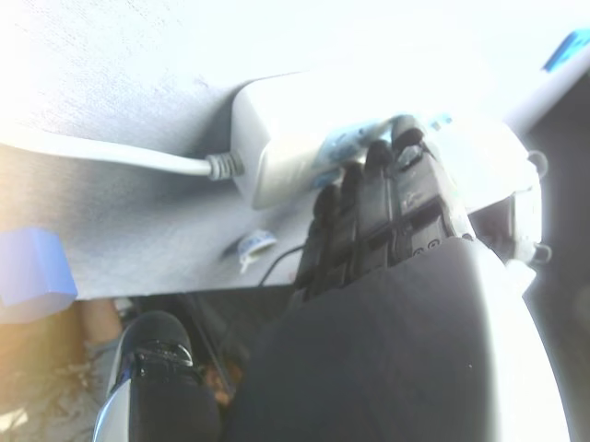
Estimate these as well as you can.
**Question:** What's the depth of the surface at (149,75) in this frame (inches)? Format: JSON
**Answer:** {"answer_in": 4.2}

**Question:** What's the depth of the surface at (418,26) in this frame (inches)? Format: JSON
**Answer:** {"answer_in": 6.3}

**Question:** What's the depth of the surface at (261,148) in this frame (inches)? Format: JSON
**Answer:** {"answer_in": 4.9}

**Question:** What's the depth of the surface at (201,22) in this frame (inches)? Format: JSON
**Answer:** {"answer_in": 3.9}

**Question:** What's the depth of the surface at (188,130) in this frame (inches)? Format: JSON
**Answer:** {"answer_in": 5.4}

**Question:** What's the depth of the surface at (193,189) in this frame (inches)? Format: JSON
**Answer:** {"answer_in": 7.1}

